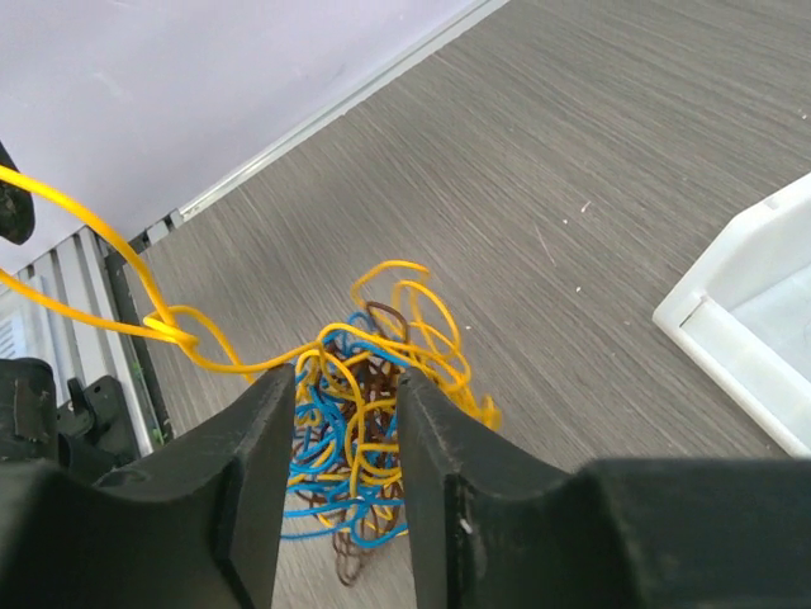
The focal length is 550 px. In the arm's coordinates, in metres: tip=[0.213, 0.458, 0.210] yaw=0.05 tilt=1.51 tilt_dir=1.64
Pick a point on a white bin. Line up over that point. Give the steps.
White bin: pixel (779, 310)
Where the gripper would land: (466, 540)
Error right in the image ~ 0.186 m
Error up in the image ~ 0.100 m
Image right, in the arm's axes = (cos(yaw), sin(yaw)) = (cos(0.05), sin(0.05)) = (0.999, 0.050)
Image up, in the arm's axes = (-sin(yaw), cos(yaw)) = (-0.050, 0.999)
Move = error right * image right + error up * image up = 0.186 * (0.999, 0.050) + 0.100 * (-0.050, 0.999) = (0.181, 0.109) m
New position = tip + move = (0.213, 0.458) + (0.181, 0.109) = (0.394, 0.567) m
Length of the move = sqrt(0.181**2 + 0.109**2) = 0.211 m
Lined up before moving (within 0.02 m)? 0.211 >= 0.02, so no
